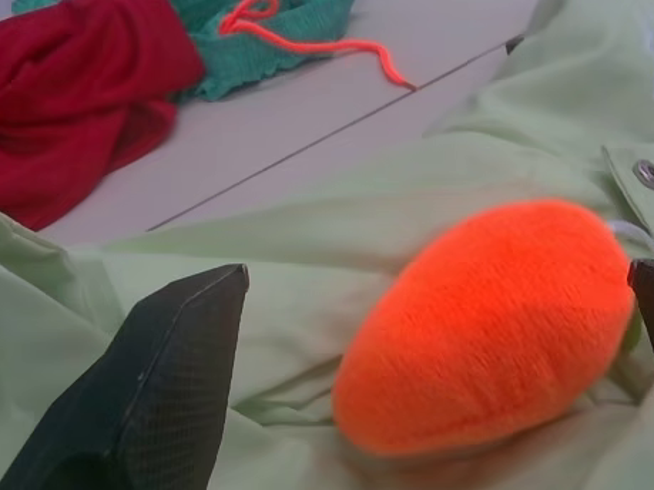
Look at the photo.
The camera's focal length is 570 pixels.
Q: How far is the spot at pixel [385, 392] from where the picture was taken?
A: about 14.9 centimetres
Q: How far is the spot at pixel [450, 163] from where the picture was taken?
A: about 22.3 centimetres
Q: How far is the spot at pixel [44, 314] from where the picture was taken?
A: about 15.1 centimetres
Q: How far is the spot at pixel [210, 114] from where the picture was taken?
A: about 37.4 centimetres
